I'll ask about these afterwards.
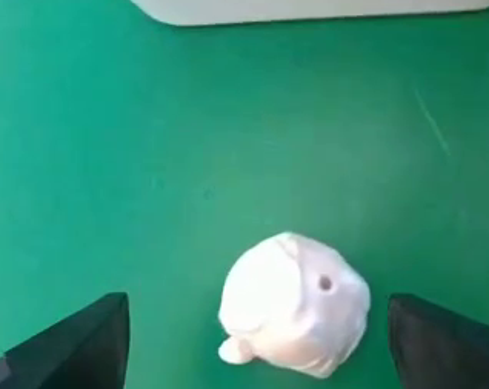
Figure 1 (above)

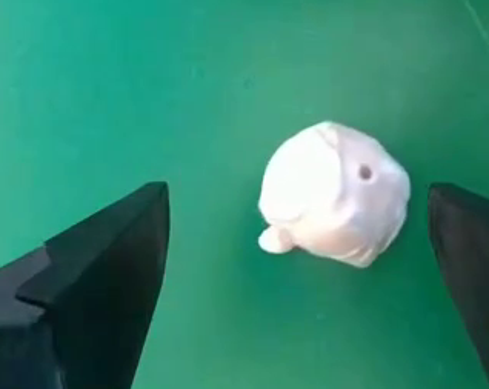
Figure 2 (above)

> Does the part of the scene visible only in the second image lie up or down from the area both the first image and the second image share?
down
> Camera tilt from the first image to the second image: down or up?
down
